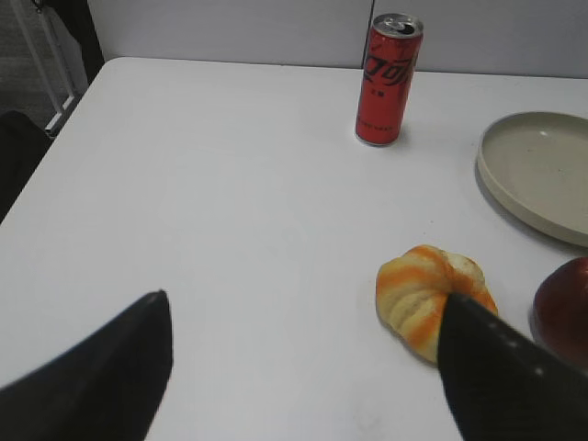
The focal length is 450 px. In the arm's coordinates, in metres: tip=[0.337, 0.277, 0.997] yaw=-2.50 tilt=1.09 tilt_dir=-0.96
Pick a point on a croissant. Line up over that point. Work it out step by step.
Croissant: at (430, 299)
Spot straight below the gripper: below the image
Gap right in the image ≈ 0.101 m
Gap up in the image ≈ 0.110 m
Image right, in the arm's axes = (cos(yaw), sin(yaw)) = (cos(-2.50), sin(-2.50)) = (-0.801, -0.598)
Image up, in the arm's axes = (-sin(yaw), cos(yaw)) = (0.598, -0.801)
Move = gap right * image right + gap up * image up = 0.101 * (-0.801, -0.598) + 0.110 * (0.598, -0.801) = (-0.015, -0.149) m
Goal = tip + move = (0.337, 0.277) + (-0.015, -0.149) = (0.322, 0.128) m
Length of the move = sqrt((-0.015)^2 + (-0.149)^2) = 0.150 m
Lined up to begin with (within 0.02 m)? 0.150 >= 0.02, so no
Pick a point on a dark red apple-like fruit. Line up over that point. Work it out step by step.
Dark red apple-like fruit: at (566, 311)
Spot straight below the gripper: below the image
Gap right in the image ≈ 0.193 m
Gap up in the image ≈ 0.103 m
Image right, in the arm's axes = (cos(yaw), sin(yaw)) = (cos(-2.50), sin(-2.50)) = (-0.801, -0.598)
Image up, in the arm's axes = (-sin(yaw), cos(yaw)) = (0.598, -0.801)
Move = gap right * image right + gap up * image up = 0.193 * (-0.801, -0.598) + 0.103 * (0.598, -0.801) = (-0.093, -0.198) m
Goal = tip + move = (0.337, 0.277) + (-0.093, -0.198) = (0.244, 0.079) m
Length of the move = sqrt((-0.093)^2 + (-0.198)^2) = 0.219 m
Lined up to begin with (within 0.02 m)? 0.219 >= 0.02, so no
